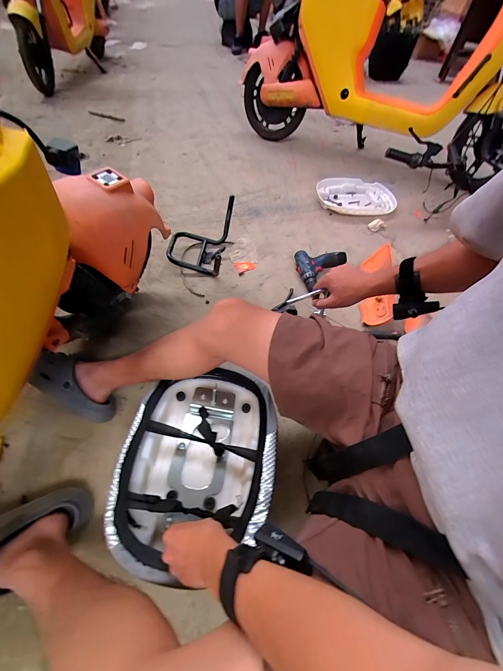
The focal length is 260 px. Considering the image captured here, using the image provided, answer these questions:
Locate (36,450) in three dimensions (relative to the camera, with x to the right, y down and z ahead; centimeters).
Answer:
(-48.9, 26.2, 59.7)

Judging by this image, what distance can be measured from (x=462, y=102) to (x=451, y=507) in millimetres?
1694

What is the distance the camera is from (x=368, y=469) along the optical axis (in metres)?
0.33

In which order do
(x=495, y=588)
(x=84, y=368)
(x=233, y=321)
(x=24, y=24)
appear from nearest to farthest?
1. (x=495, y=588)
2. (x=233, y=321)
3. (x=84, y=368)
4. (x=24, y=24)

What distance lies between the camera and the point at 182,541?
0.34 metres

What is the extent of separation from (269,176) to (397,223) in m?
0.73

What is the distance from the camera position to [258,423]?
0.57 metres

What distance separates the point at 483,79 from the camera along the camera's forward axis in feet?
3.67

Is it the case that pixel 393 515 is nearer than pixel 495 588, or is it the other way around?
pixel 495 588

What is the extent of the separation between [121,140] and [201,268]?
4.537 feet

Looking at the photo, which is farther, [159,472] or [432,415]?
[159,472]

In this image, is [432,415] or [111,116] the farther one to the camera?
[111,116]

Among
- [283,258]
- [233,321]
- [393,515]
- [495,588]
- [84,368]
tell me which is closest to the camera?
[495,588]

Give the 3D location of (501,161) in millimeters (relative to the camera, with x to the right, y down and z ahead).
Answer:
(849, -591, 892)

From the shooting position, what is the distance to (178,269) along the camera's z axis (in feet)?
3.09

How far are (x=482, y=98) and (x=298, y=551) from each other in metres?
1.85

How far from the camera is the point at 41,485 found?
1.831ft

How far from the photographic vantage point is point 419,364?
25.3 cm

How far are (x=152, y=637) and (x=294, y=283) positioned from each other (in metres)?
0.87

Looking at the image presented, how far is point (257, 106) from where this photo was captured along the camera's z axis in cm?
182.6

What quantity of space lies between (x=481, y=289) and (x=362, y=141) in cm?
199.3

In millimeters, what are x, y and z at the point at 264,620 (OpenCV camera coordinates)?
(11, 245, 226)

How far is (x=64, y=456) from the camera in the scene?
594 millimetres
